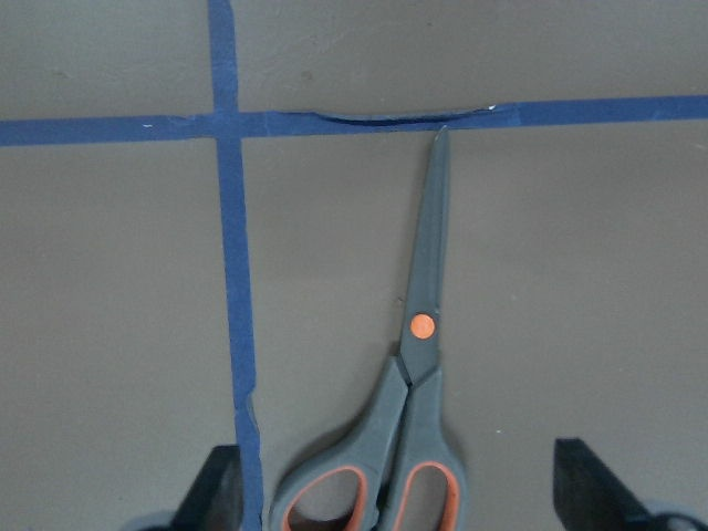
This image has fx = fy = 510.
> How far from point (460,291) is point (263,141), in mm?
roughly 102 millimetres
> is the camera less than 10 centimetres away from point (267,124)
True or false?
false
